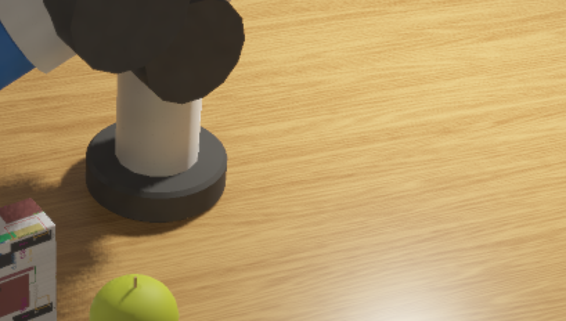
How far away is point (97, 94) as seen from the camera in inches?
54.39

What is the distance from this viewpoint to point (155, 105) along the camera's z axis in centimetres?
117.0

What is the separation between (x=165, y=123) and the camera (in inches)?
46.59

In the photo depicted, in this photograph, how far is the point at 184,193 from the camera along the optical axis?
3.947ft

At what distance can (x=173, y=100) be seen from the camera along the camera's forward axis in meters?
1.15
